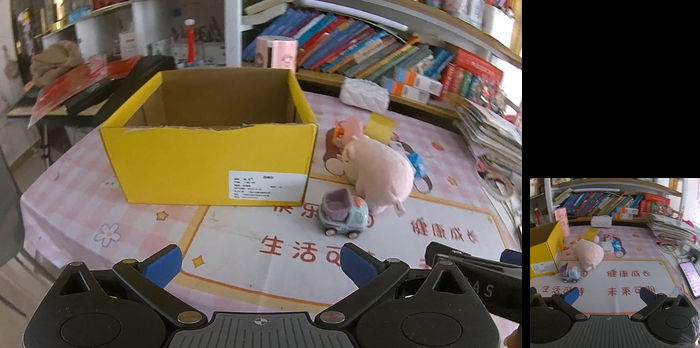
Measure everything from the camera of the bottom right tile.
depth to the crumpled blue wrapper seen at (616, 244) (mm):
379
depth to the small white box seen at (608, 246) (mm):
368
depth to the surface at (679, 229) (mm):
414
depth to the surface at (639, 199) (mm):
576
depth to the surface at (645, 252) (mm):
396
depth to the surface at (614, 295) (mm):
243
